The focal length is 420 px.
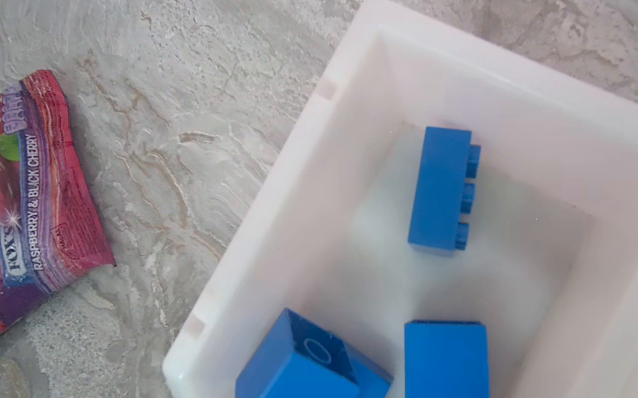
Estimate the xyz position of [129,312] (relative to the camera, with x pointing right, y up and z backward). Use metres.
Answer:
(-0.108, -0.061, -0.244)

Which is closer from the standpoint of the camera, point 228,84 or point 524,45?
point 524,45

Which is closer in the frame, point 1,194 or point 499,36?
point 499,36

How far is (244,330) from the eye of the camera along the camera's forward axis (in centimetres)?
16.0

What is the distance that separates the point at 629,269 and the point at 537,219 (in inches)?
2.91

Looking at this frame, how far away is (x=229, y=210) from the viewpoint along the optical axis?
239 millimetres

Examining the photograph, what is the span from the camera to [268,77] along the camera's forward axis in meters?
0.249

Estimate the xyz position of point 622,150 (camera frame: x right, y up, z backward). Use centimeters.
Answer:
(9.2, 1.4, -12.2)

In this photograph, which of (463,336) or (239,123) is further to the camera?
(239,123)

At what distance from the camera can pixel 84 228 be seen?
0.243m

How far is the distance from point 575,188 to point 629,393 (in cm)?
8.5

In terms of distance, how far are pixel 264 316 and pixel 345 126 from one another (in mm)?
79

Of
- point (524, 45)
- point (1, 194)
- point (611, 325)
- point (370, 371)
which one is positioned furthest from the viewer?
point (1, 194)

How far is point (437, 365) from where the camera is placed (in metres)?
0.157

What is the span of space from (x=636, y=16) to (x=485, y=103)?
0.379ft

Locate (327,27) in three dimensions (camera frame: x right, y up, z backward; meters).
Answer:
(0.006, 0.090, -0.245)

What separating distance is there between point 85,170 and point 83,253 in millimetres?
62

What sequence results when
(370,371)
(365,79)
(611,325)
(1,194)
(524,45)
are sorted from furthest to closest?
(1,194) → (524,45) → (370,371) → (365,79) → (611,325)

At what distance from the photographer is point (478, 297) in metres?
0.188

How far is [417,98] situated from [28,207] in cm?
21.5

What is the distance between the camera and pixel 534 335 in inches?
6.95

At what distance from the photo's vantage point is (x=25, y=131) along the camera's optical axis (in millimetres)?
259

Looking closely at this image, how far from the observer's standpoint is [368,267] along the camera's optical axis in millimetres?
207
